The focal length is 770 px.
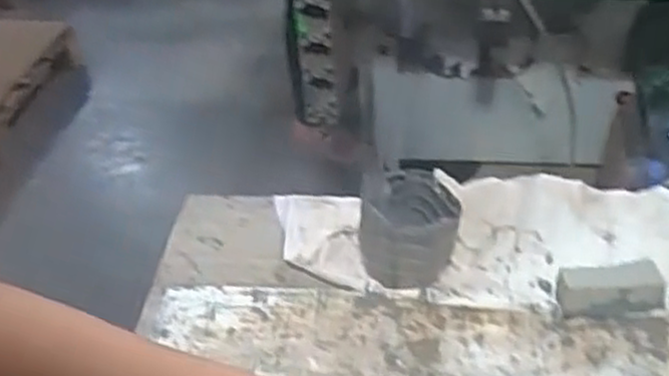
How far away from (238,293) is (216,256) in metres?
0.06

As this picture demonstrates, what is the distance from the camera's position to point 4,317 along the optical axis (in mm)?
362

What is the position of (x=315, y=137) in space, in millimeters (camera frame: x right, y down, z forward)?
(-58, -162, 2532)

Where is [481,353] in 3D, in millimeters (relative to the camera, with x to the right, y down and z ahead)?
(100, 112, 508)

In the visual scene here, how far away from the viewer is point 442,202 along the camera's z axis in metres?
0.56

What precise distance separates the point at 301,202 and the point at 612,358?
0.29m

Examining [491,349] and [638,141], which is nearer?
[491,349]

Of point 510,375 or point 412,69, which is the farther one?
point 412,69

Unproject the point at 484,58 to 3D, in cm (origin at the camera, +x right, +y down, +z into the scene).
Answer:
(31.1, -26.6, 156.9)

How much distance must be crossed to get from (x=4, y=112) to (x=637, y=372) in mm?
2511

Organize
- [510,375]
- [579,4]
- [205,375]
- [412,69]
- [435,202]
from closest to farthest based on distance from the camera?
[205,375] → [510,375] → [435,202] → [579,4] → [412,69]

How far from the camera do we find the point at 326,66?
4.196 feet

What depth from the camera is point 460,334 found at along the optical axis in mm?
522

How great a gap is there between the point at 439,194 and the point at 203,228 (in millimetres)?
206

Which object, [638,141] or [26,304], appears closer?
[26,304]

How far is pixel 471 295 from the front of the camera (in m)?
0.54

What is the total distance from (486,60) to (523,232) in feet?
3.41

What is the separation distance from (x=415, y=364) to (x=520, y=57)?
3.762 ft

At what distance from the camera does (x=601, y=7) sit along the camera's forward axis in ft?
4.54

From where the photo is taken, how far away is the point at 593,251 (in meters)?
0.58

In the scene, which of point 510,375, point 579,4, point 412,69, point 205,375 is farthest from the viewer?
point 412,69

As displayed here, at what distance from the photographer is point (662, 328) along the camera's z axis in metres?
0.51

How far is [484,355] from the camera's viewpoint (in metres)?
0.51
